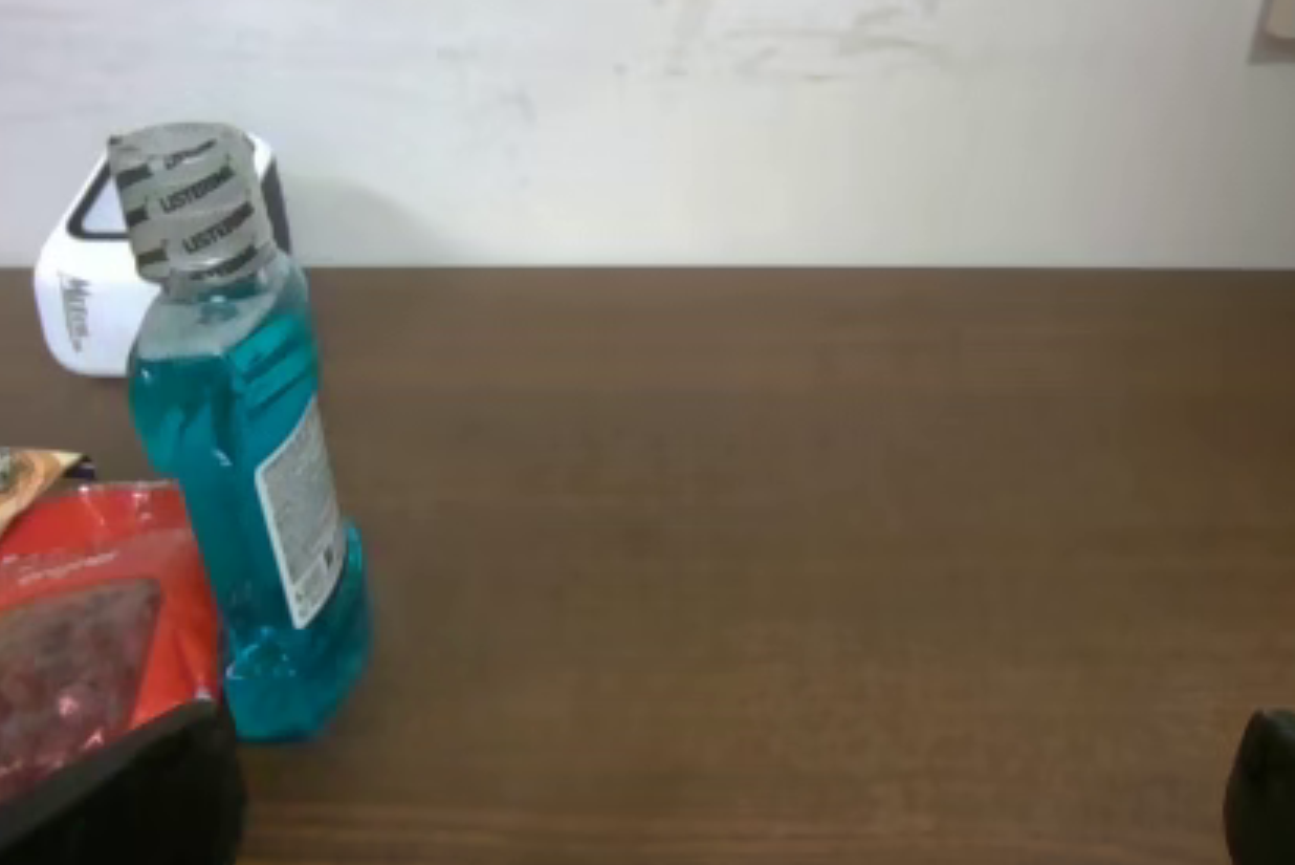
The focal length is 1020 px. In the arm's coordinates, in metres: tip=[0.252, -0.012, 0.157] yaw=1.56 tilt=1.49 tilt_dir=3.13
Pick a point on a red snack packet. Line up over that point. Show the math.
Red snack packet: pixel (70, 652)
Spot straight below the gripper: below the picture
Gap right in the picture ≈ -0.188 m
Gap up in the picture ≈ 0.146 m
Picture right, in the arm's axes = (cos(yaw), sin(yaw)) = (cos(1.56), sin(1.56)) = (0.011, 1.000)
Picture up, in the arm's axes = (-sin(yaw), cos(yaw)) = (-1.000, 0.011)
Move = gap right × picture right + gap up × picture up = -0.188 × (0.011, 1.000) + 0.146 × (-1.000, 0.011) = (-0.148, -0.186) m
Goal = tip + move = (0.252, -0.012) + (-0.148, -0.186) = (0.104, -0.198) m
Length of the move = √((-0.148)² + (-0.186)²) = 0.238 m
Lined up before moving (within 0.02 m)? 0.238 ≥ 0.02, so no
